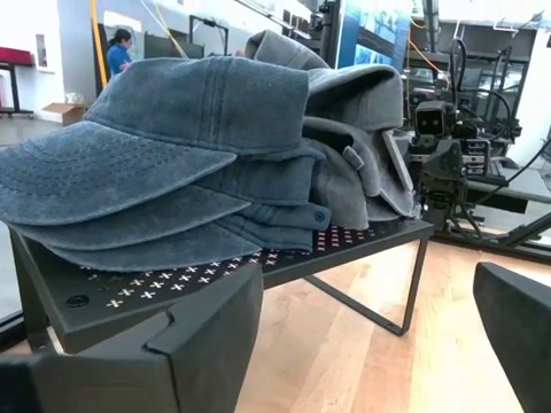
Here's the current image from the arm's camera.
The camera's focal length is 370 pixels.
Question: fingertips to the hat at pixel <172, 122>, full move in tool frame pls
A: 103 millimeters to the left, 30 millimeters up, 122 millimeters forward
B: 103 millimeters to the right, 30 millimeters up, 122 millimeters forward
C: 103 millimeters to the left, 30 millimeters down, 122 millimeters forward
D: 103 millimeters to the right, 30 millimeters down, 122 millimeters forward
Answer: A

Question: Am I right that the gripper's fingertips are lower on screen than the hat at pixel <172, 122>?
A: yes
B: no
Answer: A

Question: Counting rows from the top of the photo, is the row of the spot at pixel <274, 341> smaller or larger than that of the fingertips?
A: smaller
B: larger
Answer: B

